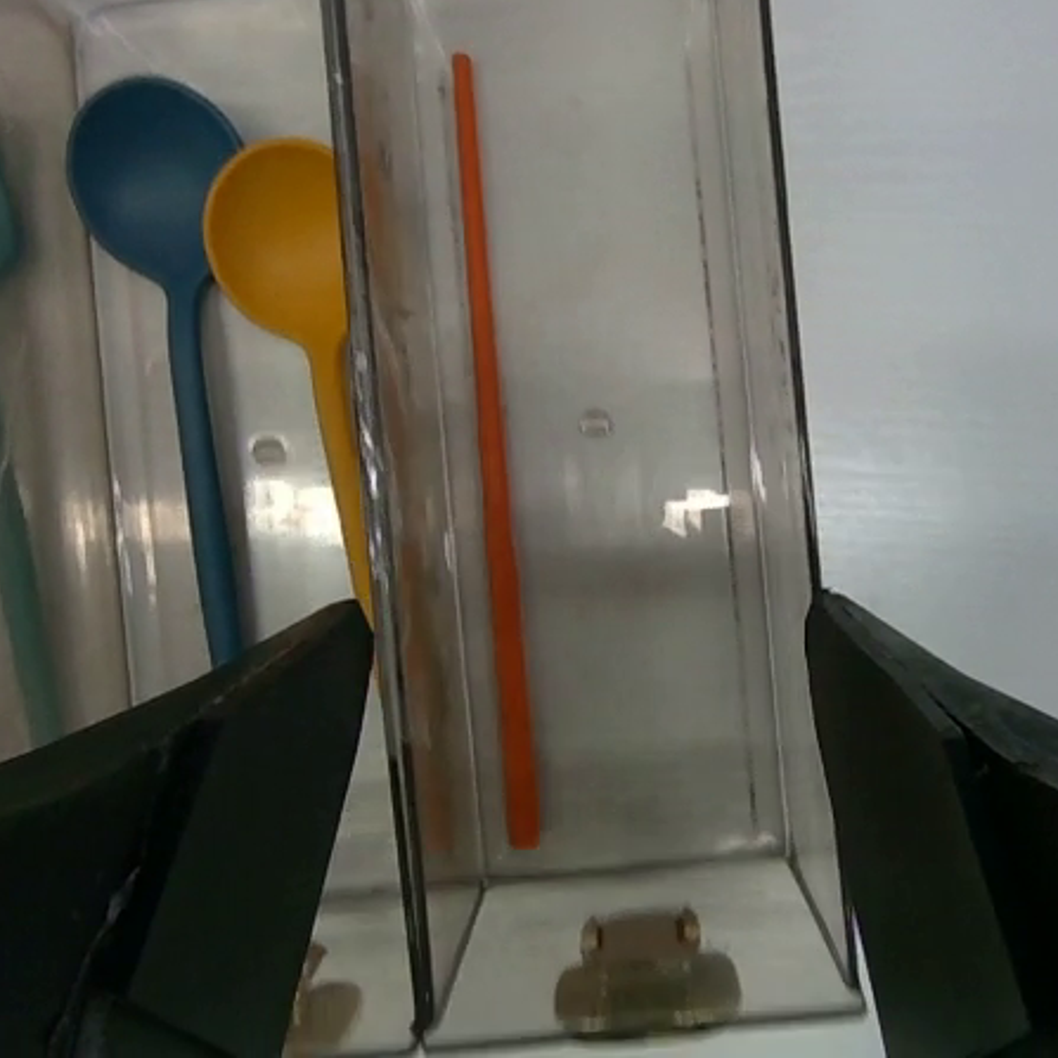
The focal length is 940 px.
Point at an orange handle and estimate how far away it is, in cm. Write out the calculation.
Pixel: (517, 749)
Edges: (466, 57), (525, 848)
Size in the image = √((525 − 466)² + (848 − 57)²) = 793 px
Actual size ≈ 19.3 cm
Depth = focal length × actual size ÷ size in the image = 940 × 19.3 ÷ 793 = 22.9 cm
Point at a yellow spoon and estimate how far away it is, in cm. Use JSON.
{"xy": [271, 207], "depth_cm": 21.1}
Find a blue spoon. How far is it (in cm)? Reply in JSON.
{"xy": [150, 145], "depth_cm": 21.0}
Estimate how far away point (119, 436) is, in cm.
22.6
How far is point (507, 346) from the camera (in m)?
0.23
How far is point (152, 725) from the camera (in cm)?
9.3
